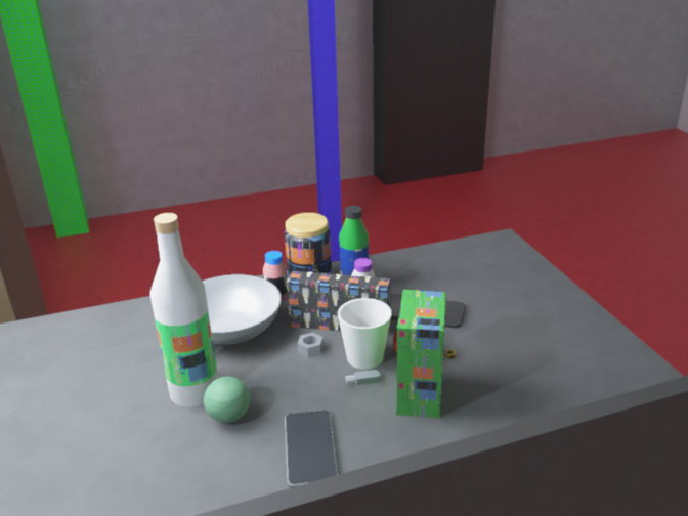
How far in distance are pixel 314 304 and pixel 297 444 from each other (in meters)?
0.294

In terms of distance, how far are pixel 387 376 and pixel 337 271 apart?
343mm

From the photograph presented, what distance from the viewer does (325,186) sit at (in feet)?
9.720

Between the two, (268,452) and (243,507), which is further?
(268,452)

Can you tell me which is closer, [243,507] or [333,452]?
[243,507]

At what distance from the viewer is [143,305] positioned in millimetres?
1342

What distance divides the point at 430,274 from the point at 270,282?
32.1cm

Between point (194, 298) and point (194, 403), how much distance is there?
0.183 metres

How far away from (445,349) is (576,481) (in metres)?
0.499

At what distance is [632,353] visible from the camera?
1.167 meters

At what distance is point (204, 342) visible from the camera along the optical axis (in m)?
1.053

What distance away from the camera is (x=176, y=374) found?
106.3 centimetres

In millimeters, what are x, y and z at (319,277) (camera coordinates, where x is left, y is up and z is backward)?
(41, -35, -1228)

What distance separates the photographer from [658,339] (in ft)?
8.469

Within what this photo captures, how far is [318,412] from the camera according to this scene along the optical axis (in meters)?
1.059

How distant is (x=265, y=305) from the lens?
1.287 metres

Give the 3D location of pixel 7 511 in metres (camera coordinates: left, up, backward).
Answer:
(0.429, -0.324, -0.931)

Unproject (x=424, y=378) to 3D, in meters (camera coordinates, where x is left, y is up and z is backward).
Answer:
(-0.116, -0.173, -1.016)

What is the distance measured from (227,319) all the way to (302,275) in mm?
166

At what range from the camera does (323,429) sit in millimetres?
1026
